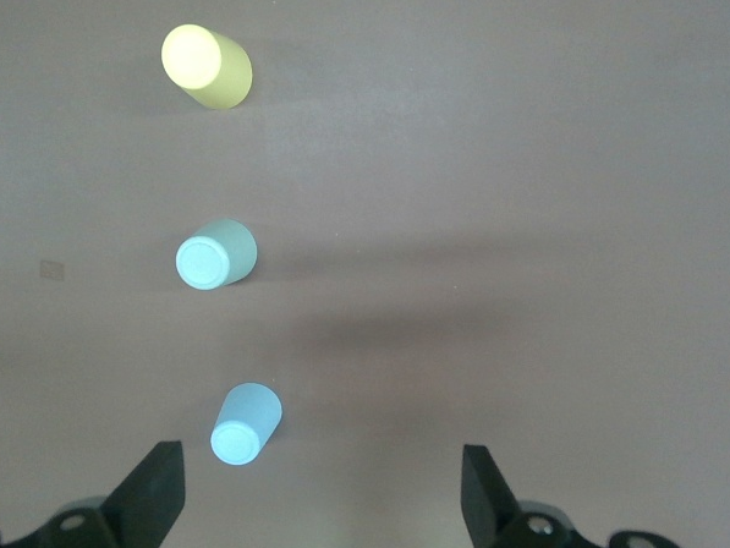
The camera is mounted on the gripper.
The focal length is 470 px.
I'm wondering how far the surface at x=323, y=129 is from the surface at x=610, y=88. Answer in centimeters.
~31.6 centimeters

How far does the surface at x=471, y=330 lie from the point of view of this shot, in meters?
~0.580 meters

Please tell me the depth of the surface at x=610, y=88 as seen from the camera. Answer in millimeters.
~517 millimeters

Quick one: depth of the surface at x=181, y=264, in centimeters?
~48.3 centimeters

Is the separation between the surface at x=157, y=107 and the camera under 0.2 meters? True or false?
false

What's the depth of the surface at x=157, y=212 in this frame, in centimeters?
~55.5 centimeters

